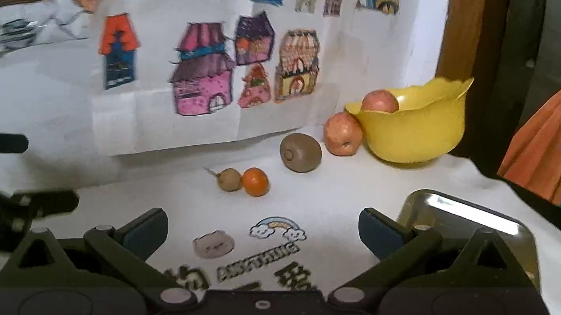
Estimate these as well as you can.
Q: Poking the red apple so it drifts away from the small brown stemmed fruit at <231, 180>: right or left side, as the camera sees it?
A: left
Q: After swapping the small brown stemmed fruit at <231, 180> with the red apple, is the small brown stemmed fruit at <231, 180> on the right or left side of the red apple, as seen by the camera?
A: right
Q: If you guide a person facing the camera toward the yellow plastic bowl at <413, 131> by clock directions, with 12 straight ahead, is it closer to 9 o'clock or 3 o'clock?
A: 9 o'clock
